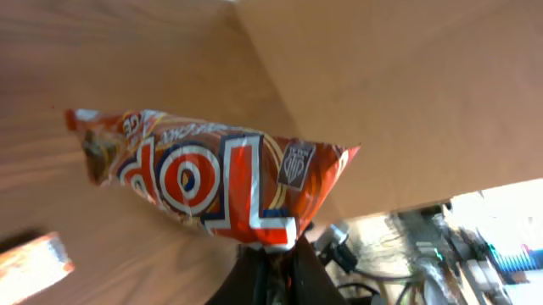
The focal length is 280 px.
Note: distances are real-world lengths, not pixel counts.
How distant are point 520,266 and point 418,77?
2.40 metres

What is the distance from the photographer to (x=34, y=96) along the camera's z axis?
38.3cm

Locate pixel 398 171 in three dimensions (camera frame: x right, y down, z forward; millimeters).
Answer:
(365, 55, 803)

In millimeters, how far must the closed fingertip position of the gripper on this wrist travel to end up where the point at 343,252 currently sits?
281

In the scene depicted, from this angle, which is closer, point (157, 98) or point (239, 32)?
point (157, 98)

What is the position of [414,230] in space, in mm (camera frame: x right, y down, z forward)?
(1274, 706, 2472)

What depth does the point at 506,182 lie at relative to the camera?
683 mm

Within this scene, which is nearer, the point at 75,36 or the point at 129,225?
the point at 129,225

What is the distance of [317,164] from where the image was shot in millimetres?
81

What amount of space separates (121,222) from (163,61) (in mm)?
344

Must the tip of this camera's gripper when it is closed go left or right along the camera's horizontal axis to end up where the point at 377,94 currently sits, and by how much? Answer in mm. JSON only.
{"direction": "right", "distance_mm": 289}

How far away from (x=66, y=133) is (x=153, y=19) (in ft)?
1.10

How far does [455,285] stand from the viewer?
2.28 metres

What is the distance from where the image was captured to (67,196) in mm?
373

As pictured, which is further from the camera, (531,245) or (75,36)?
(531,245)

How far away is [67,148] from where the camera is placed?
392mm

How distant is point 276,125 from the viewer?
83.7 centimetres

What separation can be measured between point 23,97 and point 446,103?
84.2 centimetres

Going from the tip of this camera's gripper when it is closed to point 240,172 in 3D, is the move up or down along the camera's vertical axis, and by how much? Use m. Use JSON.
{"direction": "up", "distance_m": 0.028}

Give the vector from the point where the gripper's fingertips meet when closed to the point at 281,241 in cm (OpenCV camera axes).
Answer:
(0.3, -0.9, -1.9)

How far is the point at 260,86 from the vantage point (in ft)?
2.77

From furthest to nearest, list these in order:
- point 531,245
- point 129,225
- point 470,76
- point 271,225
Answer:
point 531,245, point 470,76, point 129,225, point 271,225

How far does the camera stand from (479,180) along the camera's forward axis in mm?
709

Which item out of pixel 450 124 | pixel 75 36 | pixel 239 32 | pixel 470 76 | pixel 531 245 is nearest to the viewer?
pixel 75 36

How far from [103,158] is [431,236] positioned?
281.2cm

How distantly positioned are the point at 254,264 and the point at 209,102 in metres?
0.61

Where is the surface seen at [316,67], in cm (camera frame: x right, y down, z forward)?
(13.0, -25.5, 82.0)
